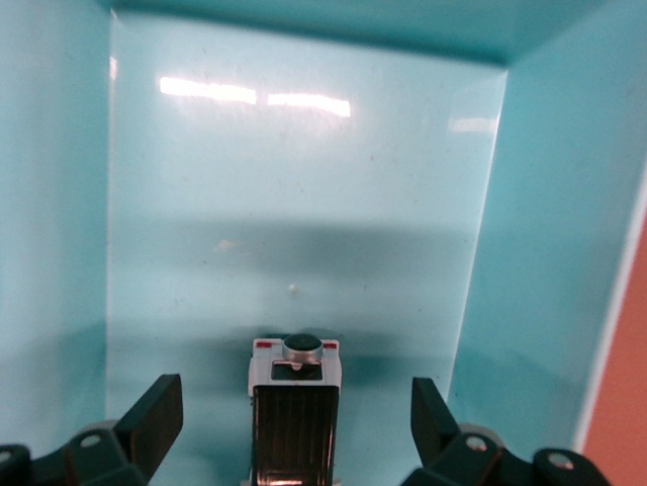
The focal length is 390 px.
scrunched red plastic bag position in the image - No scrunched red plastic bag in view
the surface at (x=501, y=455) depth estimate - 0.102 m
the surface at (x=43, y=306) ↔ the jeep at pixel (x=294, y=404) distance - 0.123 m
